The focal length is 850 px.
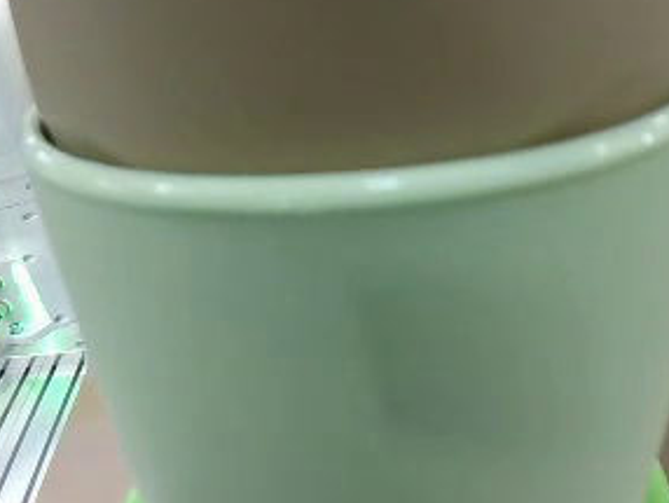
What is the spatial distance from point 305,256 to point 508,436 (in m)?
0.026

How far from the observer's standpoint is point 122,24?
61mm

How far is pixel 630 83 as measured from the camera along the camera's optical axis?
0.064 meters

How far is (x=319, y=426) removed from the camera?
0.236ft

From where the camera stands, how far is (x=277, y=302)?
6.6 cm

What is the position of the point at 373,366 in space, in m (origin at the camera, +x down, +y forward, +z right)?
(0.009, 0.068, 0.003)

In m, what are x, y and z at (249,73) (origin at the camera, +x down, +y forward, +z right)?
(-0.013, 0.060, -0.006)

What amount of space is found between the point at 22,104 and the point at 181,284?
79.3cm

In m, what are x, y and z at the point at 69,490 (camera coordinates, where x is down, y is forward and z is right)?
(0.134, 0.440, -0.148)

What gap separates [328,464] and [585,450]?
26mm

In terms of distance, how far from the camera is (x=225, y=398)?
0.073 metres

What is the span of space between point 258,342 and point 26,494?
2.193 feet

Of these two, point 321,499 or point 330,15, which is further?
point 321,499

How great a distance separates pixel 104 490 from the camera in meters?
0.438

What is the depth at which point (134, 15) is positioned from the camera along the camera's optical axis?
6.0 cm

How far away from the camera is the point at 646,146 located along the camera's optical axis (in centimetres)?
6.4

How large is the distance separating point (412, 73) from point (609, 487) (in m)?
0.052

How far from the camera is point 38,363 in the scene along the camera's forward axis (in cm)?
83.5
